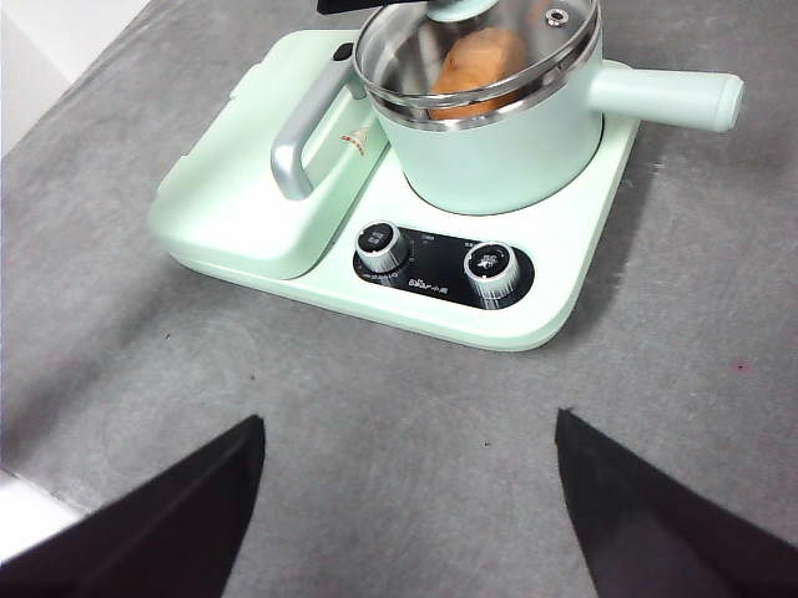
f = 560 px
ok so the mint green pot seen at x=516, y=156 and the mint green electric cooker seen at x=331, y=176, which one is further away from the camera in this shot mint green electric cooker
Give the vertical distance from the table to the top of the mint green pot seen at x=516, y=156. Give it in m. 0.136
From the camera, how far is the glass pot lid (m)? 0.374
